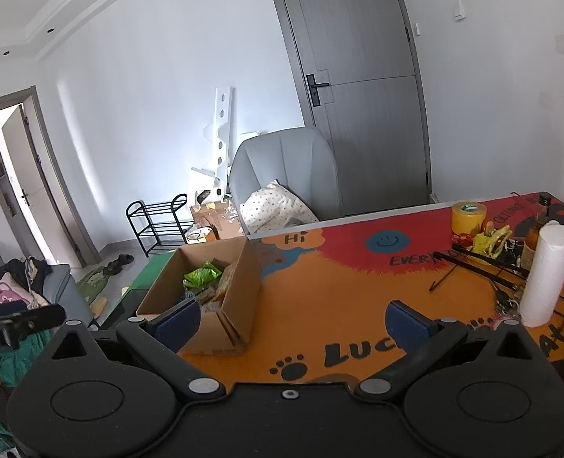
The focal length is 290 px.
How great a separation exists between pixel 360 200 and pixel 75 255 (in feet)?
9.79

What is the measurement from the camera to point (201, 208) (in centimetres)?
204.2

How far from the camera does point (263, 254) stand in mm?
670

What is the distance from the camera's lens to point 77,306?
4.870 feet

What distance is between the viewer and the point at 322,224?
28.61 inches

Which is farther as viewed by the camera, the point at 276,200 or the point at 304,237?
the point at 276,200

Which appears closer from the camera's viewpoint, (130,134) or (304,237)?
(304,237)

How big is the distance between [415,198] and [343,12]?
1.48 m

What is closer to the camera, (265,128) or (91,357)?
(91,357)

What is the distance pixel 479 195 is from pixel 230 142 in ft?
5.45

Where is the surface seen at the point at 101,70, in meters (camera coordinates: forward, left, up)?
(1.922, 1.589, 1.384)

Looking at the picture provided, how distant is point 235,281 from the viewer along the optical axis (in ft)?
1.44

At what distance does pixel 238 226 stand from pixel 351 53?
1.45 m

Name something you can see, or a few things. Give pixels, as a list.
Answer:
- white roll [544,275]

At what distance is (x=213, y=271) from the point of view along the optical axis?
1.738 feet

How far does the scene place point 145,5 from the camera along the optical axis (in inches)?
64.19

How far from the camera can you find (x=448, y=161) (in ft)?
5.08

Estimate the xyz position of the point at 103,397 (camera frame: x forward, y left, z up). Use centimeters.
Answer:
(4.5, 3.8, -3.5)
